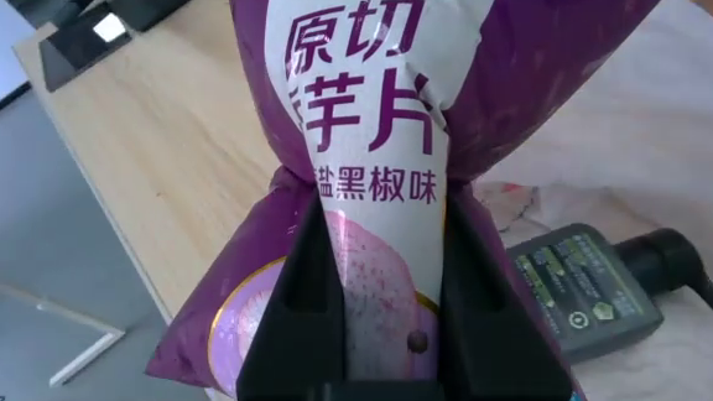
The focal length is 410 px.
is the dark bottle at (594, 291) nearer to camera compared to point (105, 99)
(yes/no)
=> Yes.
